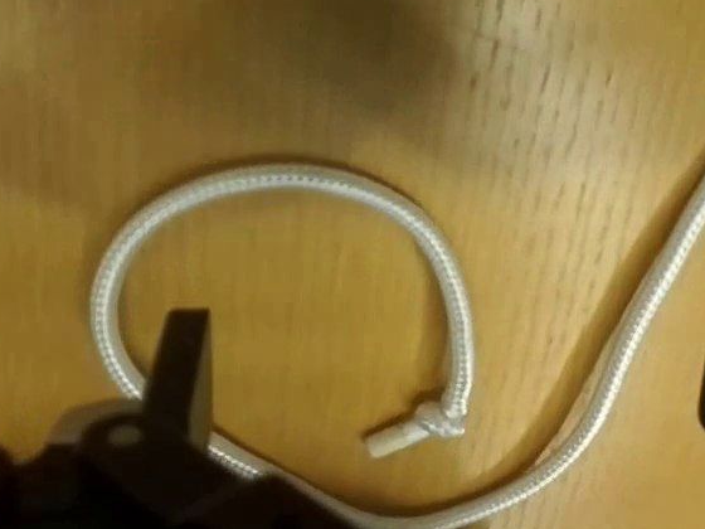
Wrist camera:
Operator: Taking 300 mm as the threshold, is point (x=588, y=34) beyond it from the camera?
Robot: No
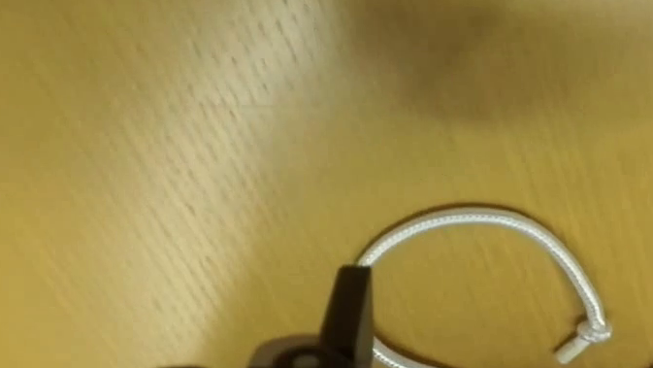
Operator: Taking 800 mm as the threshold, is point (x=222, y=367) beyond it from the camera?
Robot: No
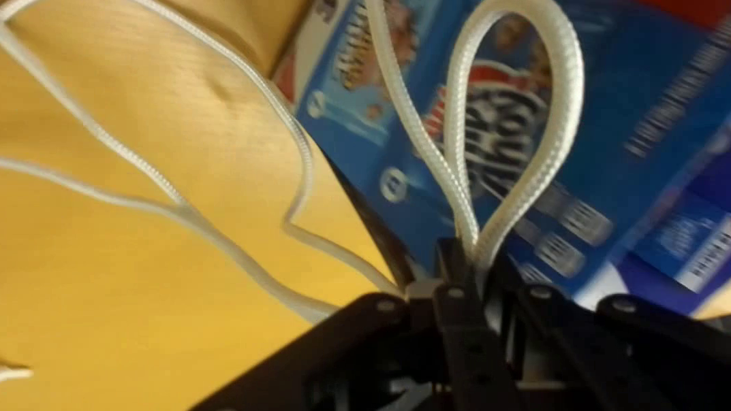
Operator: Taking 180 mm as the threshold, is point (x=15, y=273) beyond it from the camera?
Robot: Yes
